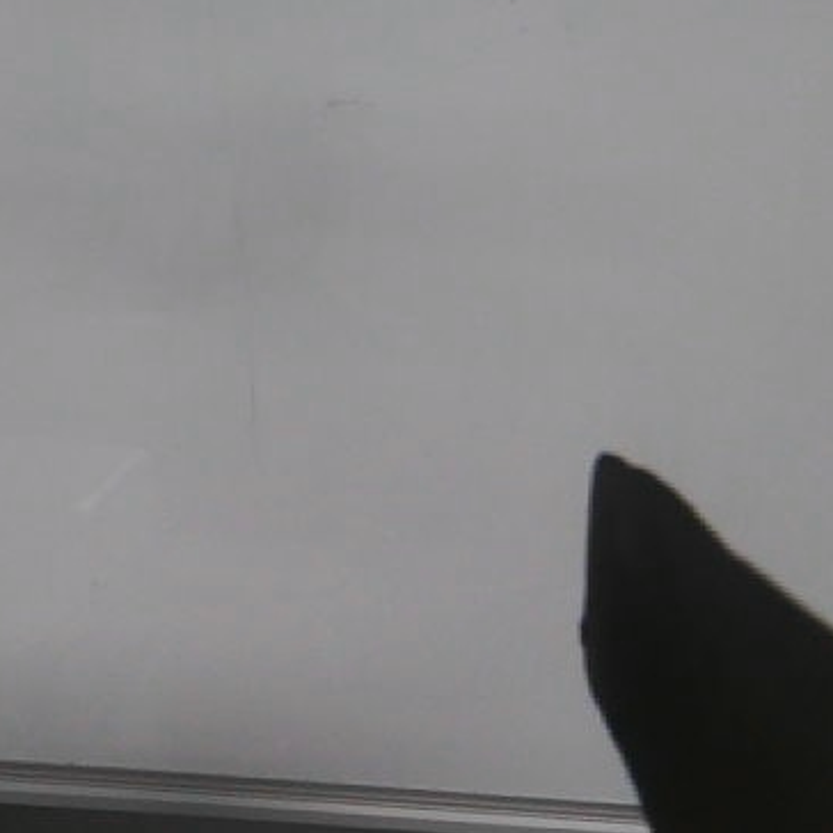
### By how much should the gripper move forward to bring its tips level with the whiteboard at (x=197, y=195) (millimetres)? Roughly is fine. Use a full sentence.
The remaining forward travel before the fingers are even with the whiteboard is 218 mm.

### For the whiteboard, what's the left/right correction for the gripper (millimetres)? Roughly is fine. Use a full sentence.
The arm's lateral step to align the jaws with the whiteboard is 24 mm left.

